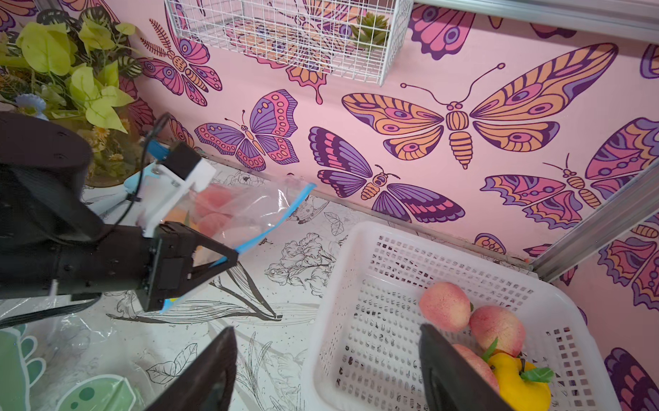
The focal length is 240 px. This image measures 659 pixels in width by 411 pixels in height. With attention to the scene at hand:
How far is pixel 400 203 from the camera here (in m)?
0.570

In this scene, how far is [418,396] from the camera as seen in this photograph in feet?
1.142

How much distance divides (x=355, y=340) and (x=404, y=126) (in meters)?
0.364

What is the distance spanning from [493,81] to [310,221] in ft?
1.316

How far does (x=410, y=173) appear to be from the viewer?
515 mm

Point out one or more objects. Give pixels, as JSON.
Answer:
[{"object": "peach", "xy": [213, 200]}]

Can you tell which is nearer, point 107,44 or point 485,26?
point 485,26

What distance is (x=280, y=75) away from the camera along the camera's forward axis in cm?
47.4

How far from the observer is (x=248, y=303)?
413 mm

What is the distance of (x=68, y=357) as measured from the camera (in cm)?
34.0

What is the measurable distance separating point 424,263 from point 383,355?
15.4cm

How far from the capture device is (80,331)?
0.361 meters

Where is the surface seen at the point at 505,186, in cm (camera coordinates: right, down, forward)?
(33.8, -3.5, 46.5)

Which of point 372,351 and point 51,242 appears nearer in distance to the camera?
point 51,242

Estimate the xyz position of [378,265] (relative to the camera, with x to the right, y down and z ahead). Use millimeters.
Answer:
(91, 103, 449)

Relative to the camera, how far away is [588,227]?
1.462 ft

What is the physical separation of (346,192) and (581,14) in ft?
1.465
